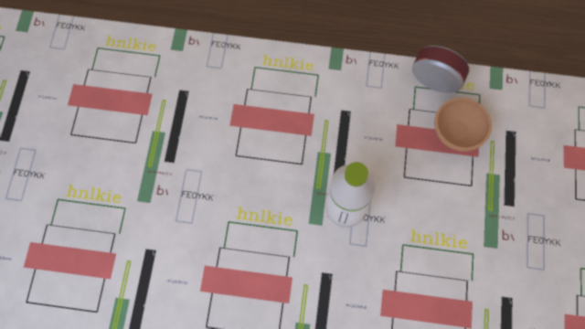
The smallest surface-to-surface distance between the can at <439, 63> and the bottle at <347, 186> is 21.3 centimeters.
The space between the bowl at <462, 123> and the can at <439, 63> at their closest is 1.1 centimeters.
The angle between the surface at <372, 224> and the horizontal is 0°.
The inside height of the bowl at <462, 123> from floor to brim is 2.8 centimeters.
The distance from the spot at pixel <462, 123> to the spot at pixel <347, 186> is 29.0 centimeters.
